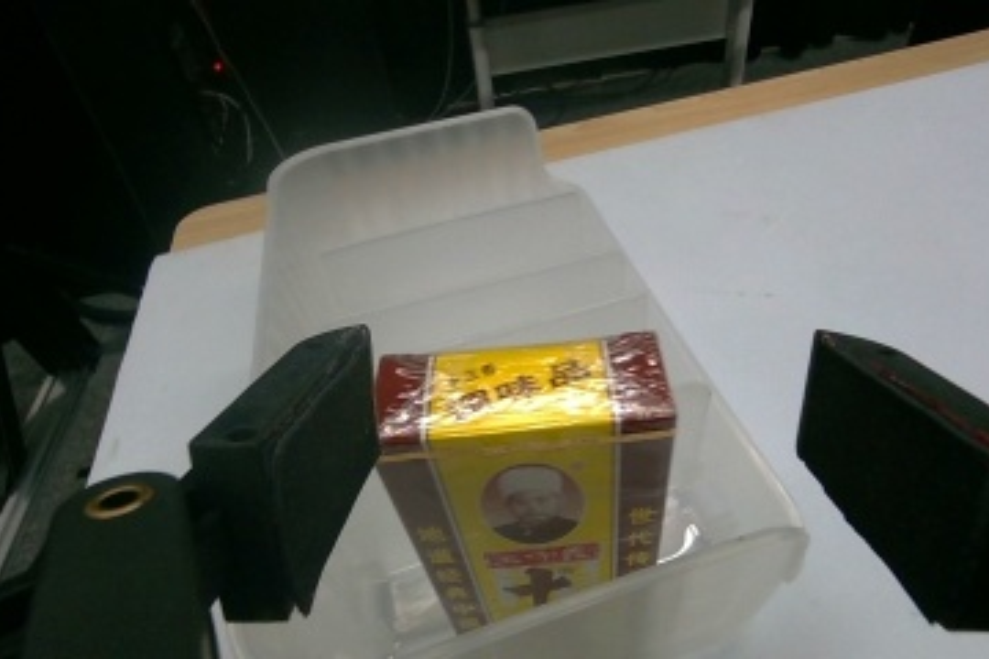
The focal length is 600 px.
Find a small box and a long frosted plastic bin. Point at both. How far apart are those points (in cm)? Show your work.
Small box: at (528, 429), depth ≈ 11.3 cm
Long frosted plastic bin: at (435, 243), depth ≈ 27.3 cm
Difference in the image plane ≈ 7.3 cm
Depth difference = 27.3 - 11.3 = 16.0 cm
Total distance = √(difference in the image plane² + depth difference²) = √(7.3² + 16.0²) = 17.6 cm
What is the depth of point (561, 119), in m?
1.789
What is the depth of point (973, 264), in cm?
31.2
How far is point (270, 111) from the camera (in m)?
1.616
